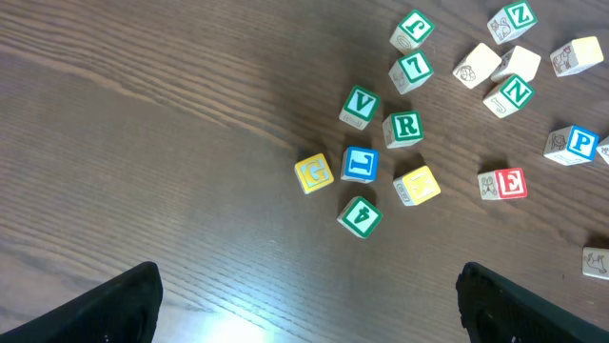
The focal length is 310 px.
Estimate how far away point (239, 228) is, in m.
0.32
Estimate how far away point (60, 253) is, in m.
0.31
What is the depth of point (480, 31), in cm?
36.5
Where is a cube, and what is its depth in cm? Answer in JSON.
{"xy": [569, 151], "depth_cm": 31.7}
